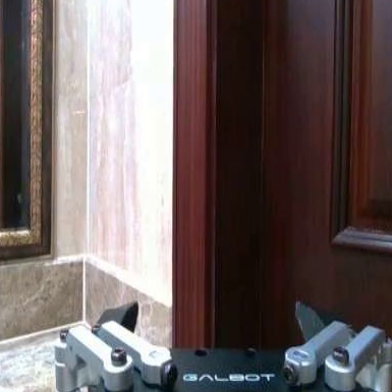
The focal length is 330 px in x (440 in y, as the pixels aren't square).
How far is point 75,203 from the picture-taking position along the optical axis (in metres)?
0.758

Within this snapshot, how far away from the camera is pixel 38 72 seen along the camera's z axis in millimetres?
681

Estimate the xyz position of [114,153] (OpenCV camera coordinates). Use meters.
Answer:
(-0.166, -0.065, 0.668)

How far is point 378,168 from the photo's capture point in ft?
1.207

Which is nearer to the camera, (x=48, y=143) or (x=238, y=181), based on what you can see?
(x=238, y=181)

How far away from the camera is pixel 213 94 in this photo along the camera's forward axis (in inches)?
17.60

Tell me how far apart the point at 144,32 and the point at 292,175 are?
32.7 cm

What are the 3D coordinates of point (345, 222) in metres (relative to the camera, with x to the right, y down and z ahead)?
(0.181, 0.024, 0.397)

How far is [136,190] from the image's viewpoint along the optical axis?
59.7 cm

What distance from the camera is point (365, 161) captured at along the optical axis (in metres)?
0.380

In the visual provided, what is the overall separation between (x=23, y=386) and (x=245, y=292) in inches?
14.55

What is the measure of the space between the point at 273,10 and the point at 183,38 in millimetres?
136

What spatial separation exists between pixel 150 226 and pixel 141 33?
26.3cm

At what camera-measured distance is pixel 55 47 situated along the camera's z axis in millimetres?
715

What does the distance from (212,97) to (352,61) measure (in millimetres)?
176

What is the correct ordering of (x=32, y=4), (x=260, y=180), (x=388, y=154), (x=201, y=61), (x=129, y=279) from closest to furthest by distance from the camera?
(x=388, y=154), (x=201, y=61), (x=260, y=180), (x=129, y=279), (x=32, y=4)

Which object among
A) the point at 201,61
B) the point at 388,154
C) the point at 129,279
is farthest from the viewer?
the point at 129,279

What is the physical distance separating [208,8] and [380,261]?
12.46 inches

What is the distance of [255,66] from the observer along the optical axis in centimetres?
48.7

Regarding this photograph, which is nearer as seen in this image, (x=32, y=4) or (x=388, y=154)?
(x=388, y=154)

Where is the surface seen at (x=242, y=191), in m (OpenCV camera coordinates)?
(0.066, -0.005, 0.475)

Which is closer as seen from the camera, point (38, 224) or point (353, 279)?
point (353, 279)

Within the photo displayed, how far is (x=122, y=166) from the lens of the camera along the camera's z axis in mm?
641
